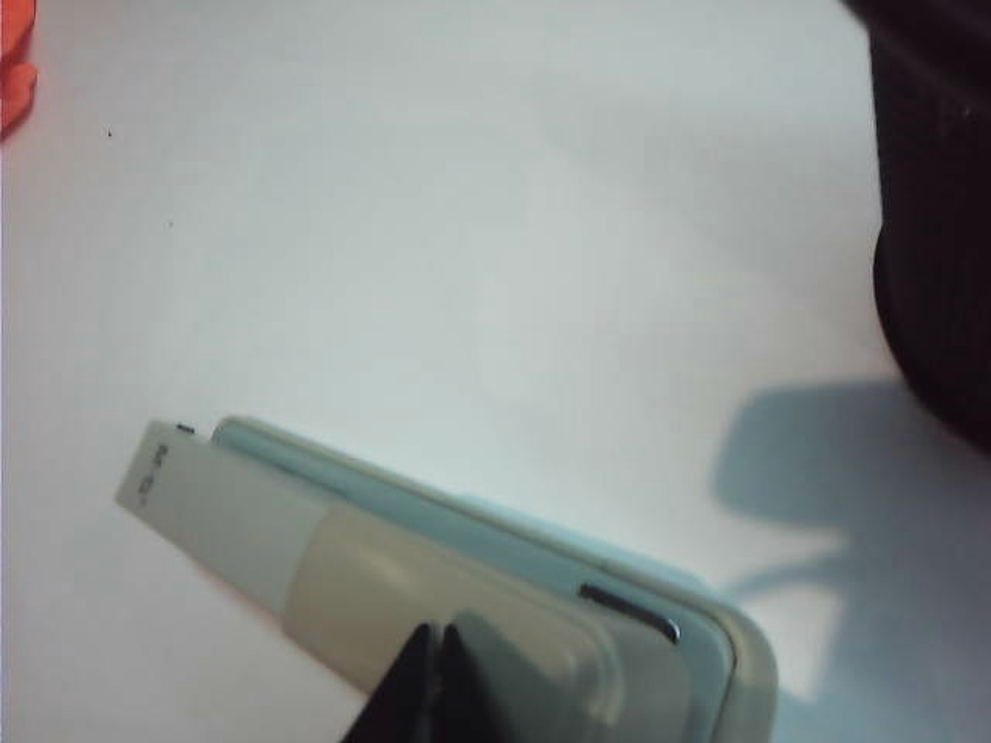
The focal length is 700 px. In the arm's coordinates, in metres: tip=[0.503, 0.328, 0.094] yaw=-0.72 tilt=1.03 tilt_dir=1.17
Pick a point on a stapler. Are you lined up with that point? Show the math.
Stapler: pixel (466, 588)
Going straight down, the gripper lands at: (466, 645)
Offset right in the picture ≈ -0.001 m
Offset up in the picture ≈ 0.007 m
Picture right, in the arm's axes = (cos(yaw), sin(yaw)) = (cos(-0.72), sin(-0.72)) = (0.752, -0.659)
Picture up, in the arm's axes = (-sin(yaw), cos(yaw)) = (0.659, 0.752)
Move = offset right * picture right + offset up * picture up = -0.001 * (0.752, -0.659) + 0.007 * (0.659, 0.752) = (0.004, 0.006) m
Goal = tip + move = (0.503, 0.328) + (0.004, 0.006) = (0.507, 0.334) m
Distance to move = sqrt(0.004^2 + 0.006^2) = 0.007 m
Lined up (within 0.02 m)? 0.007 < 0.02, so yes
